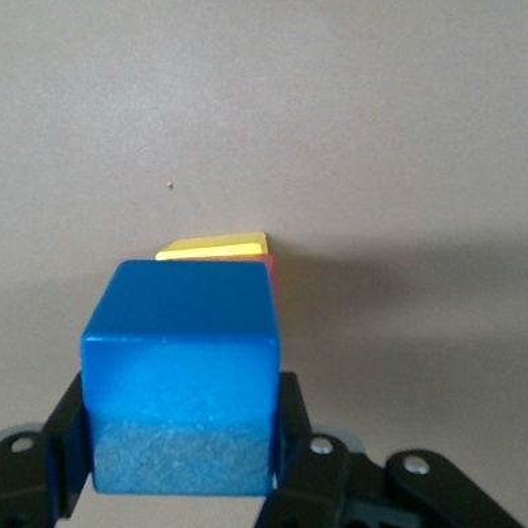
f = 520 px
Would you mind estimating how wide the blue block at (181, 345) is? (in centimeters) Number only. 4.9
